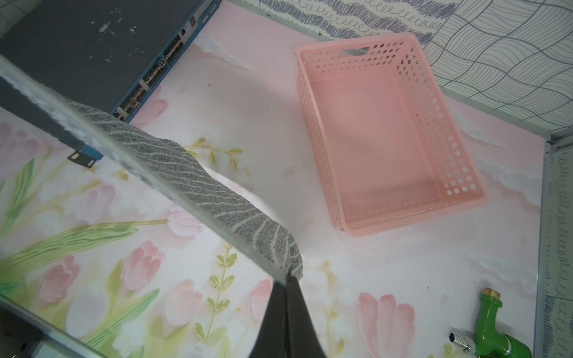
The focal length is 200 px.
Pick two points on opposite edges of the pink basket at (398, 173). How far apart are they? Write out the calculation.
Actual span ~ 33.6 cm
Edges: (366, 37), (412, 223)
Apparent span = sqrt((412 - 366)**2 + (223 - 37)**2) = 192 px
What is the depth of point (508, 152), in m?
0.453
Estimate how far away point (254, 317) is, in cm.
33.4
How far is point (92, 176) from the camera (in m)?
0.378
